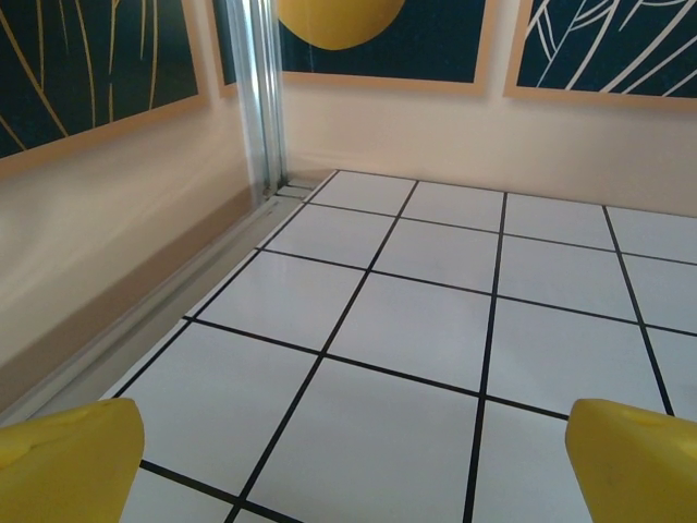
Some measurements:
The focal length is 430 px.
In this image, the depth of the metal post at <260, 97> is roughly 49.5 cm.
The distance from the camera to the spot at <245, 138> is 51.2 cm.
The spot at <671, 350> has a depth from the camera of 27.6 cm.
